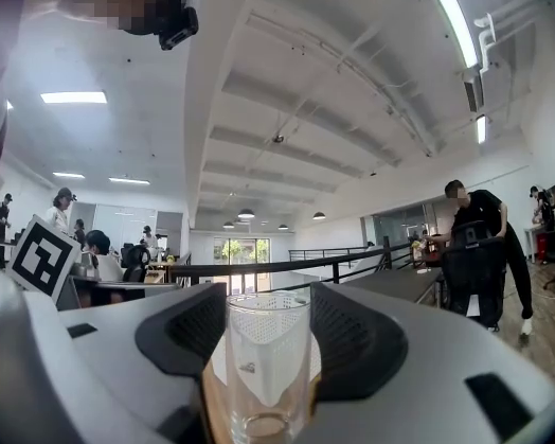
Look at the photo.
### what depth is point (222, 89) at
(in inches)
around 75.9 inches

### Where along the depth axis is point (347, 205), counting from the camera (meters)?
around 5.956 meters

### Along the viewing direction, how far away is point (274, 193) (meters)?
around 6.614 meters

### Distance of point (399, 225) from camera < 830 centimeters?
yes

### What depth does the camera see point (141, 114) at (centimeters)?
around 219.6 centimeters

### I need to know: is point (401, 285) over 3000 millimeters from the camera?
no

